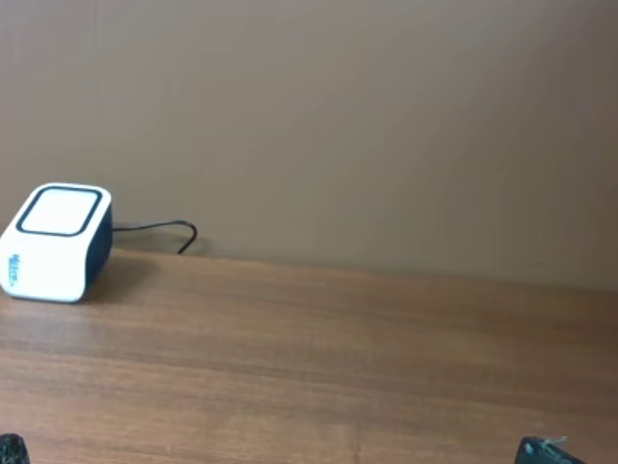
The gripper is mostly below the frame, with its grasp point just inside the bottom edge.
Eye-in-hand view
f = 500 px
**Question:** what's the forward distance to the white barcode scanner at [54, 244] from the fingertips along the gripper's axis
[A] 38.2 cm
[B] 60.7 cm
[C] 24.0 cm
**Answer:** [A]

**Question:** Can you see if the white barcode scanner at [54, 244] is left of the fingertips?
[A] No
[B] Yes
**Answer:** [B]

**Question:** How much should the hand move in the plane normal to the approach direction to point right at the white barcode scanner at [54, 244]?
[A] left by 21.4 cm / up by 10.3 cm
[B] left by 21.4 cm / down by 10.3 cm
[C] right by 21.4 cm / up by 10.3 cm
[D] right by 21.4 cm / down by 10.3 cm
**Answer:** [B]

